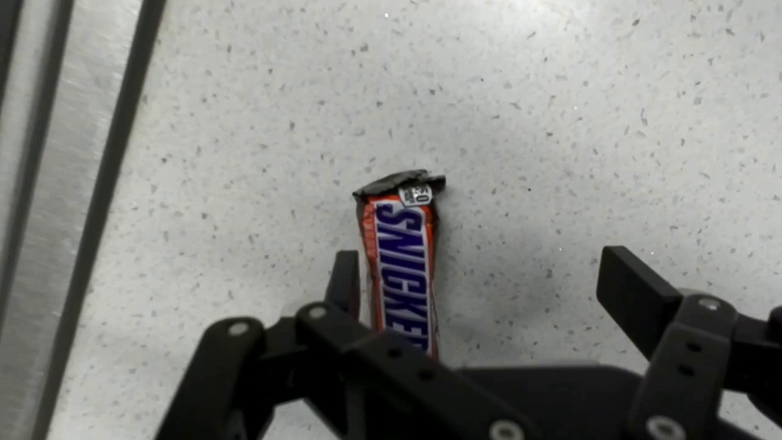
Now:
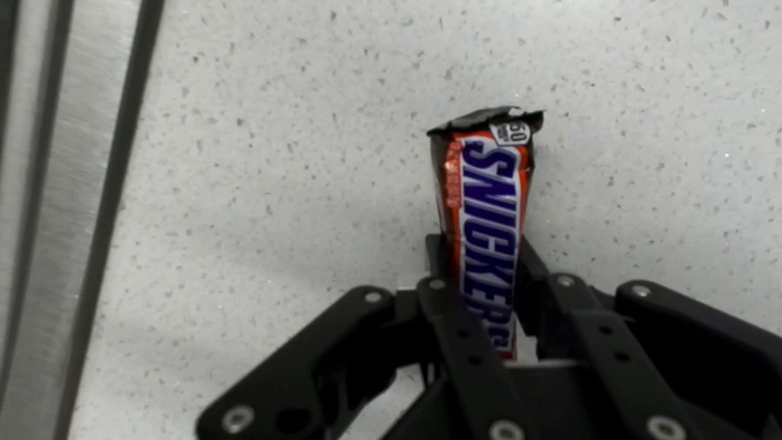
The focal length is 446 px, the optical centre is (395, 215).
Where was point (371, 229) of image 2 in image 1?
hidden
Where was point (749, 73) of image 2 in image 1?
[670, 182]
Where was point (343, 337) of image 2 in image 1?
on the gripper
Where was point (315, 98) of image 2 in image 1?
[275, 196]
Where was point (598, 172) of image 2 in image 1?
[537, 265]
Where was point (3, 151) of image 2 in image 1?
out of view
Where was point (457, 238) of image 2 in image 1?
moved
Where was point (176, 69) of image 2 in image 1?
[146, 169]
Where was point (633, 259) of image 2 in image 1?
[572, 343]
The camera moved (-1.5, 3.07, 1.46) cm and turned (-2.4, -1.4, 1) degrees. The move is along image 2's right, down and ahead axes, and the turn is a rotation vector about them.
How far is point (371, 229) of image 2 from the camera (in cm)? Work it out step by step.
Match in image 1: hidden, so can't triangulate
Depth by eye ~ 19.0 cm
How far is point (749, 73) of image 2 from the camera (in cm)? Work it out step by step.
Match in image 1: (670, 182)
Lens distortion: small
With the camera's turn undone = (670, 182) rotated by (2.4, 1.4, -1) degrees = (686, 157)
Shift in y = 157 - 73 = 84 px
Pixels from centre = 157 - 215 = -58 px
Depth = (focal length * move down - pixels from centre * move ahead) / shift = (446 * 3.07 - (-58) * 1.46) / 84 = (1369.22 - (-84.68)) / 84 = 1453.9 / 84 = 17.3 cm
